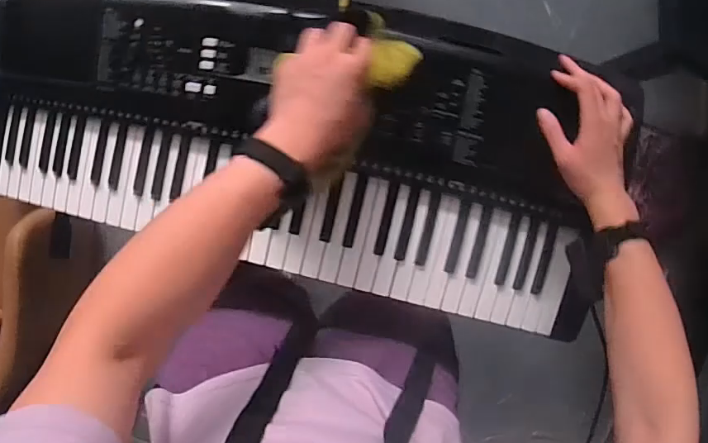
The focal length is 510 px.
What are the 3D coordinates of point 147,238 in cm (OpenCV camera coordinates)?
(-15.6, 1.2, 36.3)

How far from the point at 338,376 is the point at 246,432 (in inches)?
5.59

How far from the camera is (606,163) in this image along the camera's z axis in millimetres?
522

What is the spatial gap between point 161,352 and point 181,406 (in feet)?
0.655

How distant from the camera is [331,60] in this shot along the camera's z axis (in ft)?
1.575

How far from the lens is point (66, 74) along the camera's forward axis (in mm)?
595

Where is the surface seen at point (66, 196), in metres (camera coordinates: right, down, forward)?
(-0.407, -0.038, 0.641)

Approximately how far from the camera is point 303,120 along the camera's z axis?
0.460 meters

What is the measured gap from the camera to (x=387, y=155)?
0.604 metres

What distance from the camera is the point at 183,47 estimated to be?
1.884 feet

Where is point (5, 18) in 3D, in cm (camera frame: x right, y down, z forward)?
(-49.9, -31.2, 57.7)

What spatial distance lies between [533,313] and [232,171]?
0.448 m

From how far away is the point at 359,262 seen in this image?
63.9 cm

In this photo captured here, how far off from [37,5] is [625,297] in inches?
31.95

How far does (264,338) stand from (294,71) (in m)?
0.331

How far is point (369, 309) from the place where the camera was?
863mm

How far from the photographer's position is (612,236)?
0.497 metres
